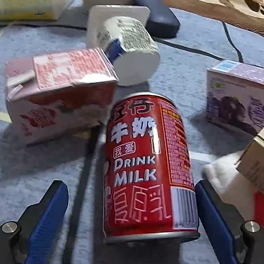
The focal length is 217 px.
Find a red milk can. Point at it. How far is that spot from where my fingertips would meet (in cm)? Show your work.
Where the fingertips would meet: at (132, 182), depth ≈ 13.1 cm
Red milk can: at (147, 168), depth ≈ 9.9 cm
Ahead = object depth - fingertip depth = 9.9 - 13.1 = -3.2 cm
Right of the fingertips ≈ 0.7 cm
Down from the fingertips ≈ -1.5 cm
Total distance = sqrt(ahead^2 + right^2 + down^2) = sqrt((-3.2)^2 + 0.7^2 + (-1.5)^2) = 3.6 cm
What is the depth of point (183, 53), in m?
0.250
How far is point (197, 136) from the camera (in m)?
0.177
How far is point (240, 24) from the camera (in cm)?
42.7
